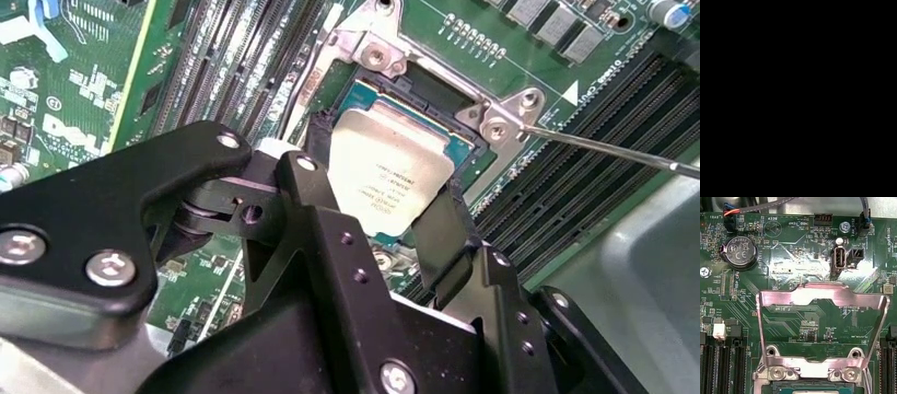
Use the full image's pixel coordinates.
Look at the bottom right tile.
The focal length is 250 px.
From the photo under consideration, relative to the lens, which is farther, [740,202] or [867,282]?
[740,202]

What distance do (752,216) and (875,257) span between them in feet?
0.298

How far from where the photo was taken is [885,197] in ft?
0.654

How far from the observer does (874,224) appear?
0.593 feet

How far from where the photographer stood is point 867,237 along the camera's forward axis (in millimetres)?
179

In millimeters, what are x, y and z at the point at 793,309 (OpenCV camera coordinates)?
(-3, 10, 169)

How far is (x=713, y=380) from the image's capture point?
0.157 metres

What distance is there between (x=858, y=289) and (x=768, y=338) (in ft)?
0.226

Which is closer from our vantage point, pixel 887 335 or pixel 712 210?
pixel 887 335

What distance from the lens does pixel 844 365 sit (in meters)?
0.157

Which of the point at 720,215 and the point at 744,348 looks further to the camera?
the point at 720,215

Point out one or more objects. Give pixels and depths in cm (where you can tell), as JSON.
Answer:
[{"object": "big flat circuit board", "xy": [808, 263], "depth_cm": 17.5}, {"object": "thin square metal cpu cover", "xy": [789, 300]}]

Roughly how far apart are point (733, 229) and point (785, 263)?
43 mm

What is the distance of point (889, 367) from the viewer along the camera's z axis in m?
0.158

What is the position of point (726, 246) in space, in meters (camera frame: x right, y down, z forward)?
(-0.048, -0.032, 0.171)

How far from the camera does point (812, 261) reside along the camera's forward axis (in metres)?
0.175

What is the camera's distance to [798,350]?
163 millimetres

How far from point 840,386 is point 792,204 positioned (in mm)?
136
